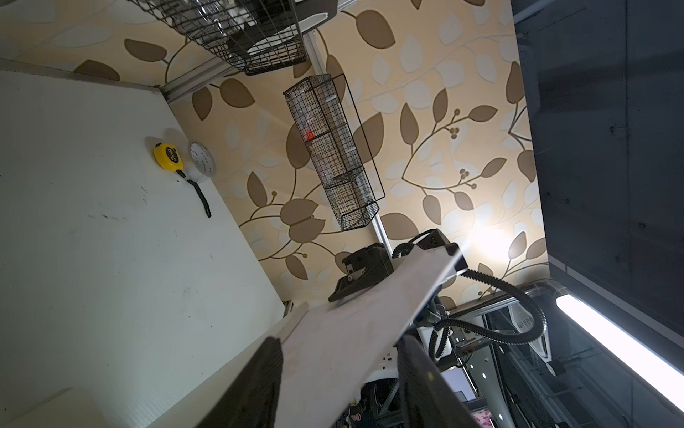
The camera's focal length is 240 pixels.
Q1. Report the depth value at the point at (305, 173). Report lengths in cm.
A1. I'd estimate 76.7 cm.

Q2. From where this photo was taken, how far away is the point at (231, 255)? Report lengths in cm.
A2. It's roughly 66.0 cm from the lens.

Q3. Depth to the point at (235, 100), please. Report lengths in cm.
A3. Estimated at 70.0 cm.

